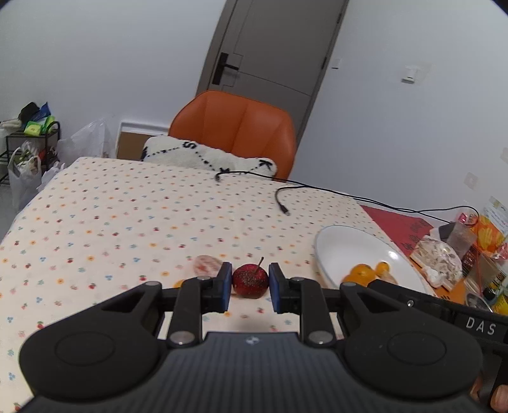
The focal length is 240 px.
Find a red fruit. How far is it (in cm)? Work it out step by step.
Position in the image: (249, 284)
Edges: (250, 263), (250, 297)
Size in pixels = 297 - 263 = 34 px
Actual size: about 2.1 cm
Distance = focal length * actual size / size in pixels = 240 * 2.1 / 34 = 14.8 cm
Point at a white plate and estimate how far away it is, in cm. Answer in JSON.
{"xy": [343, 247], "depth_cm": 36.3}
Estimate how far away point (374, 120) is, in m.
1.11
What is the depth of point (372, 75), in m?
1.10
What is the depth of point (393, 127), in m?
0.99
